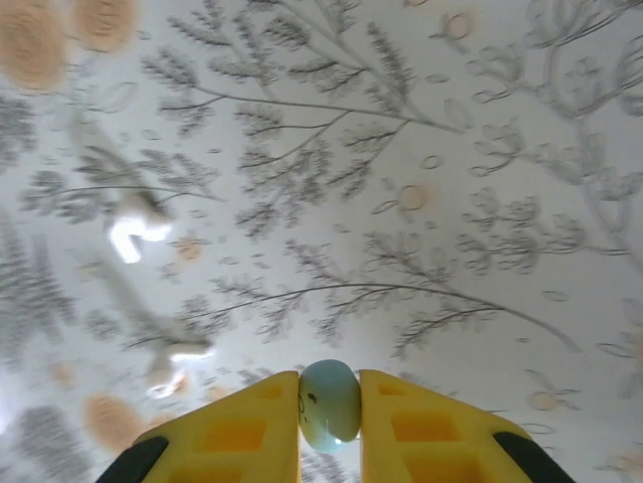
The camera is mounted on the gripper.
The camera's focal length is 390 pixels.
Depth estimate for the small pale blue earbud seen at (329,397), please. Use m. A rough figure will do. 0.08 m.
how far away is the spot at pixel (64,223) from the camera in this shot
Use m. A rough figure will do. 0.19 m.
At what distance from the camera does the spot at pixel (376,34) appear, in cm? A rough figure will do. 13 cm.
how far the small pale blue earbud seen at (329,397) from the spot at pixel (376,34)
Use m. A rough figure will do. 0.11 m.
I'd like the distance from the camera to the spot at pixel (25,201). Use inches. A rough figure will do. 7 in.
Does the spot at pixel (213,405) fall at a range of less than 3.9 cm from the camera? No.
